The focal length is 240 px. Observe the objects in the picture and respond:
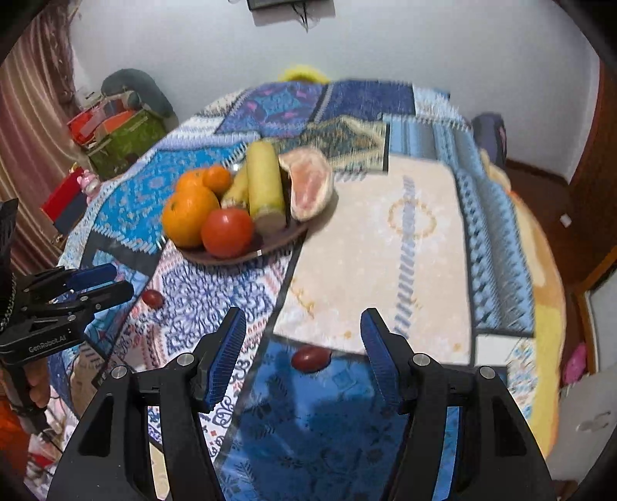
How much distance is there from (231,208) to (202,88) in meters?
1.441

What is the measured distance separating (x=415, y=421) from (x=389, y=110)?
0.499 meters

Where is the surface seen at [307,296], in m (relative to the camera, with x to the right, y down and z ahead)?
(0.005, 0.034, 0.200)

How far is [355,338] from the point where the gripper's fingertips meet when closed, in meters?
0.067

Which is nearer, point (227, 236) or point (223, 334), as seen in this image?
point (223, 334)

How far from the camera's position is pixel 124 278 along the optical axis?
25.2 cm

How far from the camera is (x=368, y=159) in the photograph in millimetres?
308

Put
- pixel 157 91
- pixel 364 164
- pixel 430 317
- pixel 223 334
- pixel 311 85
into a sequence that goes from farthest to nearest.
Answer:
pixel 157 91
pixel 311 85
pixel 364 164
pixel 430 317
pixel 223 334

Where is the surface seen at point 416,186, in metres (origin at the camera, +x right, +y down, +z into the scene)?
(0.137, -0.082, 0.252)

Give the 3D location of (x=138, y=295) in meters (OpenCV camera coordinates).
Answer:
(-0.190, 0.047, 0.229)

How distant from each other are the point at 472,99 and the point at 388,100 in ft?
3.461

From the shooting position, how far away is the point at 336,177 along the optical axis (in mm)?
289

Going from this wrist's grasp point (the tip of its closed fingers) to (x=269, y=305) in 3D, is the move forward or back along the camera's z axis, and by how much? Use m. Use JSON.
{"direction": "forward", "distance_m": 0.071}

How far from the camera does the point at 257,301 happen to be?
0.668ft

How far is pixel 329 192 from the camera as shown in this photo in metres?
0.227

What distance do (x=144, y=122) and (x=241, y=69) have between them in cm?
70.9

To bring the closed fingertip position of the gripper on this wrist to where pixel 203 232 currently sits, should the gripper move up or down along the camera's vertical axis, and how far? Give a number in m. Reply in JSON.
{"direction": "up", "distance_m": 0.057}

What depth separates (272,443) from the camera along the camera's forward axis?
130mm

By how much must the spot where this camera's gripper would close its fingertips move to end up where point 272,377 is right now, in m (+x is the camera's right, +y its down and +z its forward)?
(-0.023, 0.054, 0.031)

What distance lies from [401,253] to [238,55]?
4.549 ft

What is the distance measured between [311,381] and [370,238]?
141mm

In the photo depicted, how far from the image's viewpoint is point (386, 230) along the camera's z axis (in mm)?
226

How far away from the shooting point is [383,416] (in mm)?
135

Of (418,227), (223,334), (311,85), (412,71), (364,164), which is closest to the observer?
(223,334)

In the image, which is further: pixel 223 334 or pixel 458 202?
pixel 458 202

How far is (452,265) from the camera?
19.3 centimetres

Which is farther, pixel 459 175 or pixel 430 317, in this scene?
pixel 459 175
